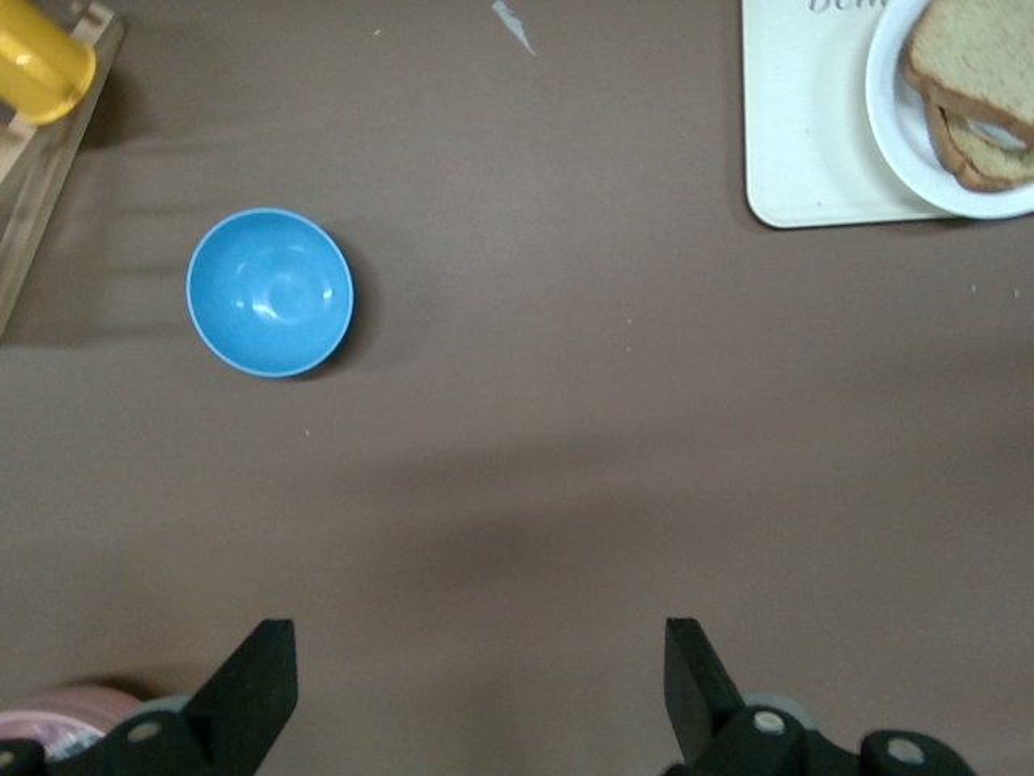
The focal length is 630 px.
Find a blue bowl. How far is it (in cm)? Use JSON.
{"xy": [270, 291], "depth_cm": 53.5}
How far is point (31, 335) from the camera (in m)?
0.550
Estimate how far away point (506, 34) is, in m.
0.521
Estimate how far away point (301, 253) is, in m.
0.528
